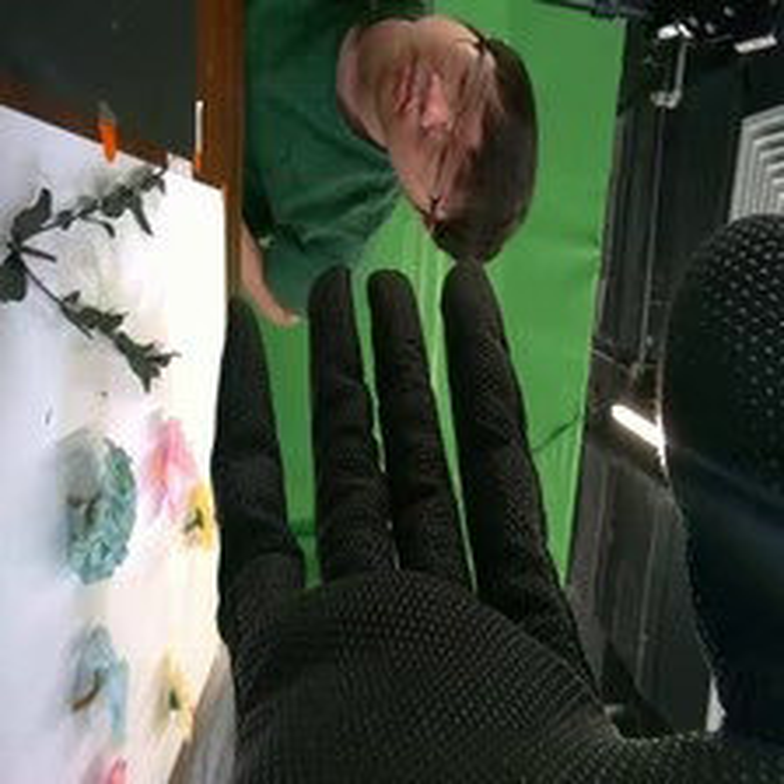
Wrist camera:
How much is the width of the ruffled teal flower near (103,484)?
(A) 36 mm (B) 18 mm
=> (A) 36 mm
From where this photo was taken, how far away is the ruffled teal flower near (103,484)?
(A) 221 mm (B) 123 mm
=> (A) 221 mm
For this photo, is the pink flower near (169,474) or the yellow flower near (201,523) closer to the camera?
(A) the yellow flower (B) the pink flower
=> (B) the pink flower
